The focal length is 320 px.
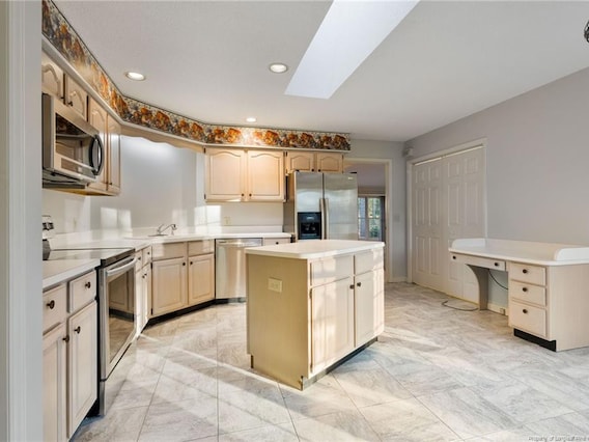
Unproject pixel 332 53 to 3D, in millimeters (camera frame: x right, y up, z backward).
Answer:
(348, 1527, -2902)

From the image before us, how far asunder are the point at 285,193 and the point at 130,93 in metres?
2.27

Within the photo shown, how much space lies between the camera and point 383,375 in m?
2.26

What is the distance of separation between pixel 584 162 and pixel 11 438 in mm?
3925

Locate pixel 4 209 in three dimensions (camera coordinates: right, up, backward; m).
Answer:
(-0.54, 0.02, -0.62)

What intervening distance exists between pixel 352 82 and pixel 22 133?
2944 mm

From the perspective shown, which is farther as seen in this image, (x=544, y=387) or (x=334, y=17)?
(x=334, y=17)

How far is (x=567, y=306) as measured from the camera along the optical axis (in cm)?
260

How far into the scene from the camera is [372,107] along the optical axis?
3.82m

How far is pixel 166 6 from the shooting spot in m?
1.98

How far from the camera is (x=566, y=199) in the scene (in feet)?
9.58

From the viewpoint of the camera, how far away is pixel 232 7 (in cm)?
198

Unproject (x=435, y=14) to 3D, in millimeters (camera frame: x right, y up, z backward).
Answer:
(924, 1358, -2062)

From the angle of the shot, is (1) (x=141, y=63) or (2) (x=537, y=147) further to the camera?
(2) (x=537, y=147)

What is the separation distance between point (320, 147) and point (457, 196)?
2.09 metres

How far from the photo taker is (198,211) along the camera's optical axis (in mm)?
4534

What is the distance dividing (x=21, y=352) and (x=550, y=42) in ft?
11.3

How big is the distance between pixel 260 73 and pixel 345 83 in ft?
2.77

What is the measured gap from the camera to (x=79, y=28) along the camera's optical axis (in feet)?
7.28

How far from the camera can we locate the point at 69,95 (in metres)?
2.31

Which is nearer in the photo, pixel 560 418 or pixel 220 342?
pixel 560 418

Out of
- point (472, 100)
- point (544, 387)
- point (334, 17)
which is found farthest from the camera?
point (472, 100)

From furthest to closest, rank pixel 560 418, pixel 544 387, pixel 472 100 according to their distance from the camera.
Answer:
pixel 472 100 → pixel 544 387 → pixel 560 418
